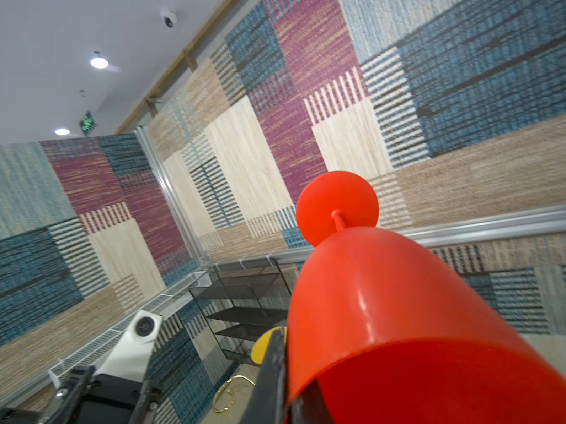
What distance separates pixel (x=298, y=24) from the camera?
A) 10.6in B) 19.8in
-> B
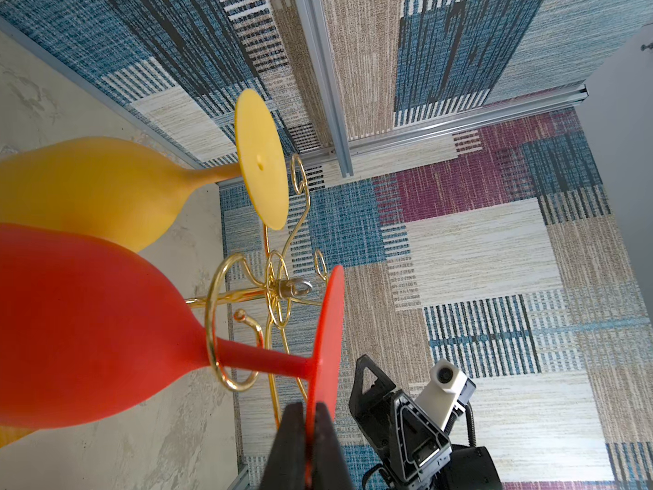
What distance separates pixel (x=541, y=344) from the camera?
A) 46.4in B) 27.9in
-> B
